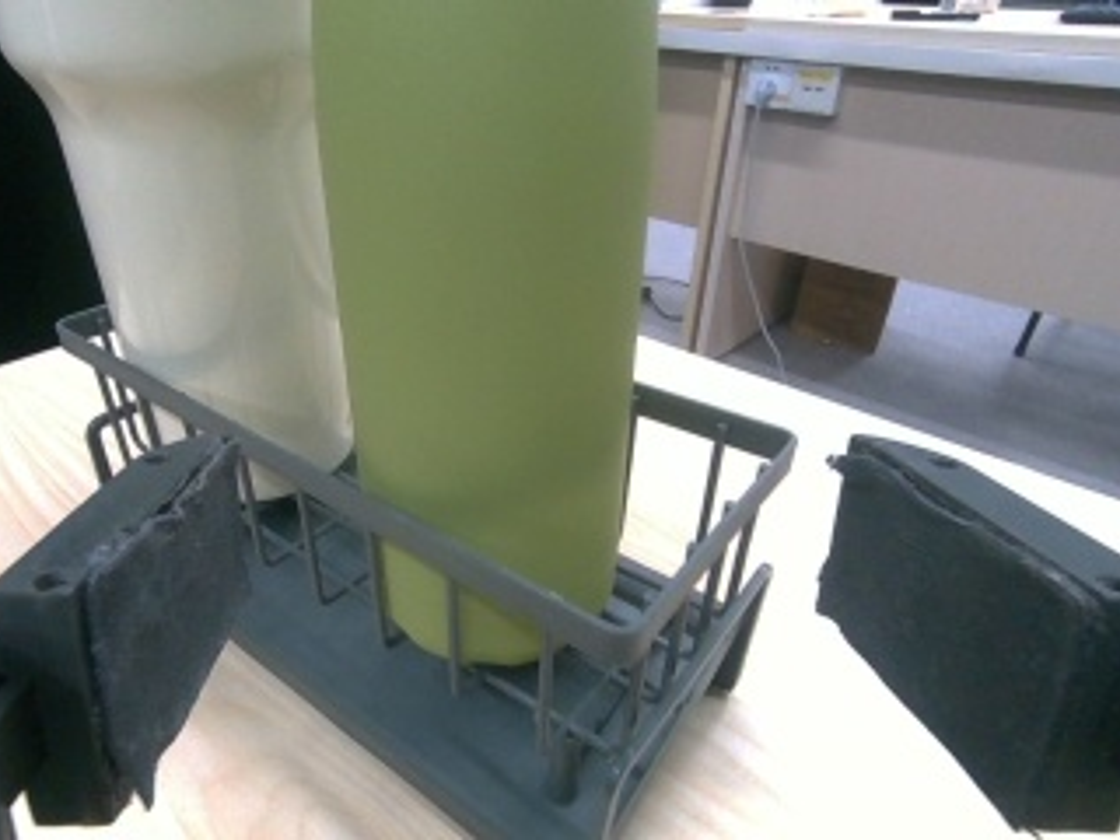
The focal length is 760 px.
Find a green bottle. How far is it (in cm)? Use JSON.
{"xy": [484, 96], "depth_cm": 12.7}
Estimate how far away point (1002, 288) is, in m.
1.390
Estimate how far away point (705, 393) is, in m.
0.430
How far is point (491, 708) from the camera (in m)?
0.226
